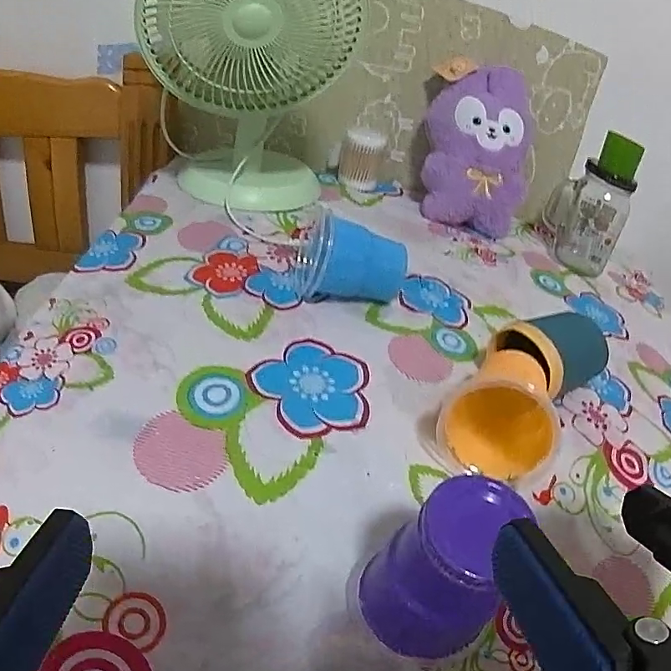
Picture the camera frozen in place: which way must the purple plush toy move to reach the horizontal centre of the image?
left
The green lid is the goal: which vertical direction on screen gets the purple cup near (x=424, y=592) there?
up
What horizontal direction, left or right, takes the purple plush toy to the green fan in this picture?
left
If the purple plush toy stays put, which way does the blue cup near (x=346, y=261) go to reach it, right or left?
right
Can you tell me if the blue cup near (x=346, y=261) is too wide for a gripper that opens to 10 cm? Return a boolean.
False
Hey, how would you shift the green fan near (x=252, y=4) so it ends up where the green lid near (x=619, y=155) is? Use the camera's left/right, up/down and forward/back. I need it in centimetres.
42.4 to the right, 6.1 down and 11.7 forward
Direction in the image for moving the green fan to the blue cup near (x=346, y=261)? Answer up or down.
down
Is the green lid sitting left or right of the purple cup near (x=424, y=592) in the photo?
right
